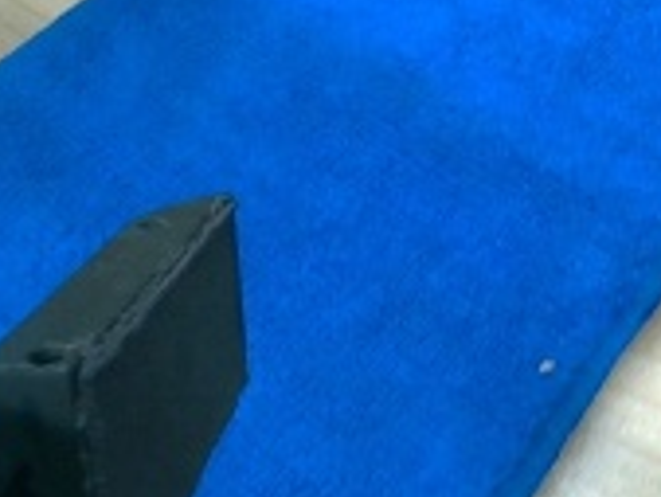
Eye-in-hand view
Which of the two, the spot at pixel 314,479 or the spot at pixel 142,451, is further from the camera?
The spot at pixel 314,479
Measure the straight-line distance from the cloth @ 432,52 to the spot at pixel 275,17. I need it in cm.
3.9 cm
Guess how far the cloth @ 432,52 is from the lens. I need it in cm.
19.0 cm
